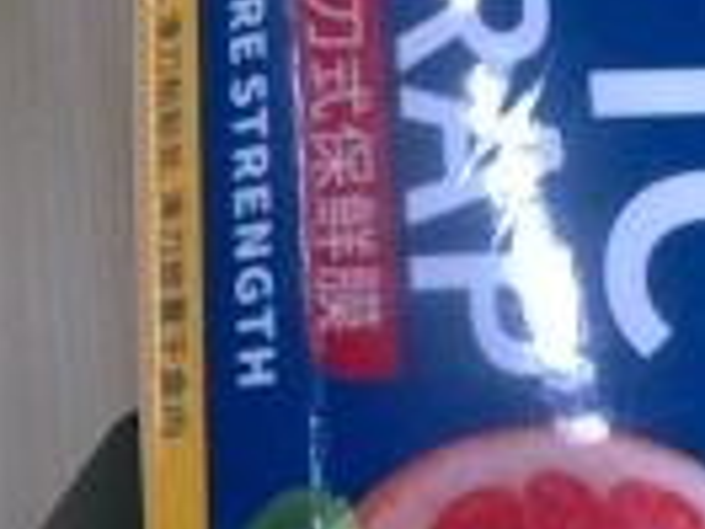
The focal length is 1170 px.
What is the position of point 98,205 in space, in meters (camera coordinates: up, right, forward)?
(0.009, -0.040, 0.191)

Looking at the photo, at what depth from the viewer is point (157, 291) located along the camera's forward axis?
0.207ft

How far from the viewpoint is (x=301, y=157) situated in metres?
0.063

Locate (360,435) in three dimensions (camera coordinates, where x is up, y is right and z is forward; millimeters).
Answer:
(-9, 0, 59)

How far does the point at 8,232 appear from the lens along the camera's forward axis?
0.624 feet

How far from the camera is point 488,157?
63mm

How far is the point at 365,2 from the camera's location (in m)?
0.066

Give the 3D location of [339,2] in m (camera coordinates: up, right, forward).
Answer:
(0.014, -0.001, 0.066)

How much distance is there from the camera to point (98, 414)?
0.588 feet

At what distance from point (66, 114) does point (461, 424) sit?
0.496ft

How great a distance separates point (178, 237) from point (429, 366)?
0.050 ft

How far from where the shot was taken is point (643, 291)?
0.060 metres

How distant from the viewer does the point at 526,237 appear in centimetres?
6.1

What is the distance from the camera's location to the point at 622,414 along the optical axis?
59mm

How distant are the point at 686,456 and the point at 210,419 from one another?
0.081ft

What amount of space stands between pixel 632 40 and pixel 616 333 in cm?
1.7

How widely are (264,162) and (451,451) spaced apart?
0.018 meters
